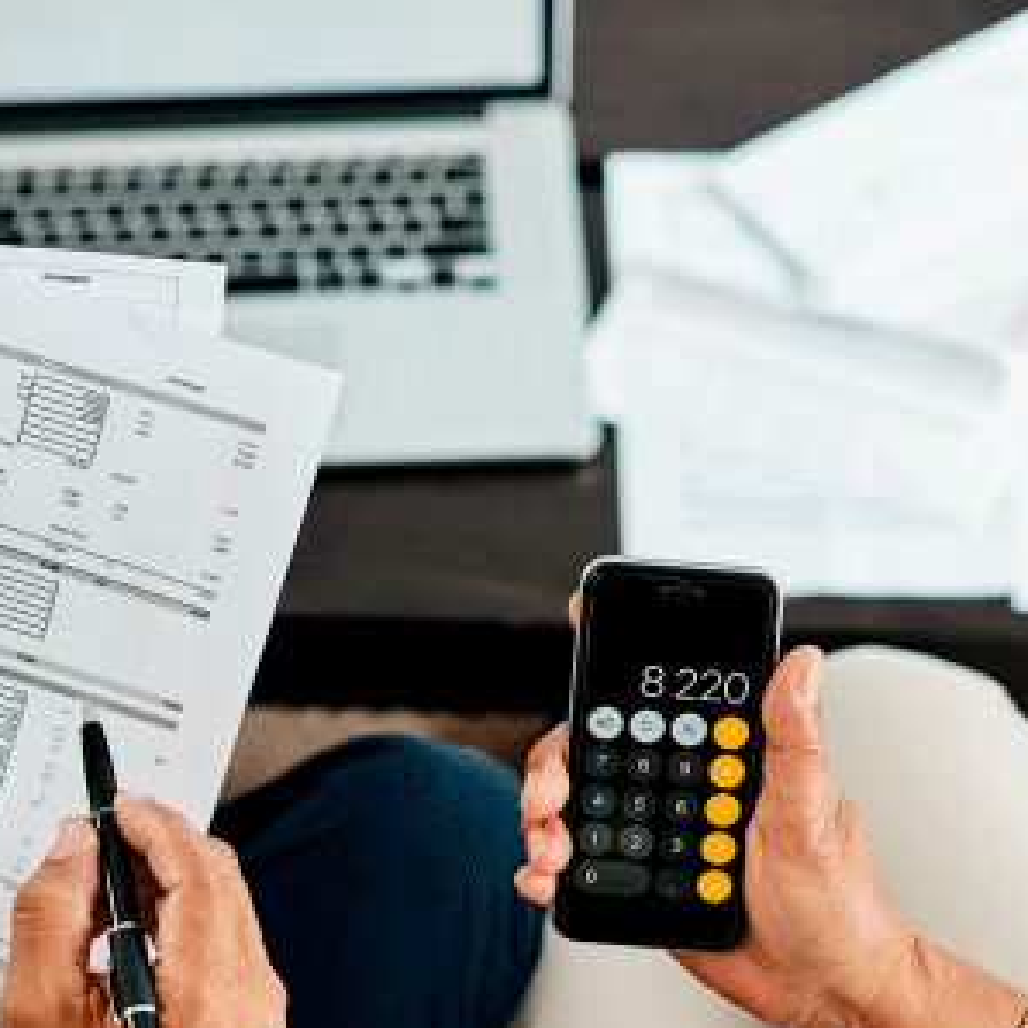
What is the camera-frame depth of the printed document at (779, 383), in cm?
108.3
